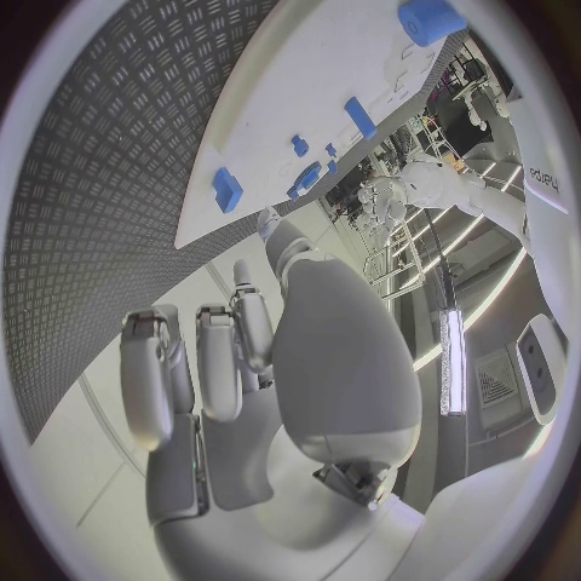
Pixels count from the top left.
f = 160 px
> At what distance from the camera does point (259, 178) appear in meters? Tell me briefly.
0.182 m, roughly.
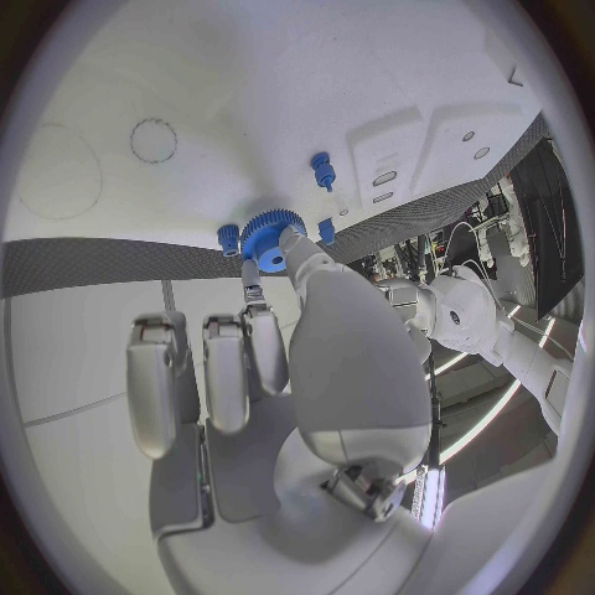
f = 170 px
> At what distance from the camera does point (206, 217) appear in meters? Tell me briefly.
0.127 m, roughly.
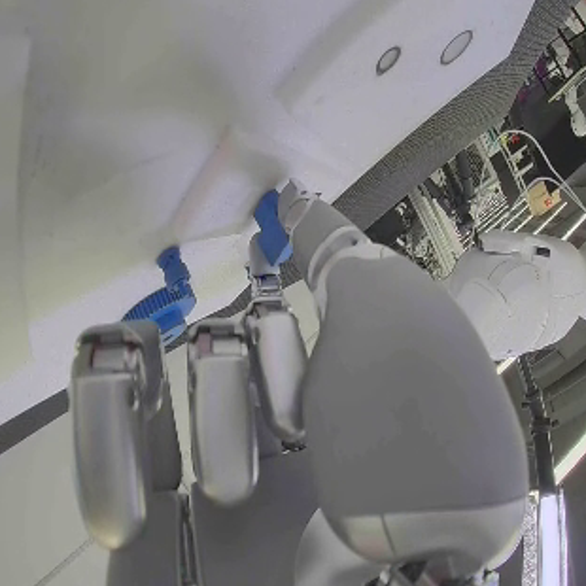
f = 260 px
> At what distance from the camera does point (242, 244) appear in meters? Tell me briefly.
0.195 m, roughly.
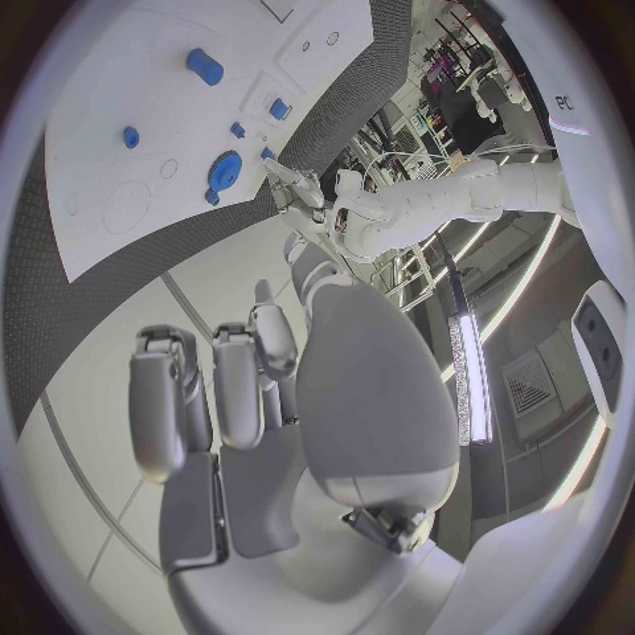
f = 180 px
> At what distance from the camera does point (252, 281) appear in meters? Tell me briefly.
1.179 m, roughly.
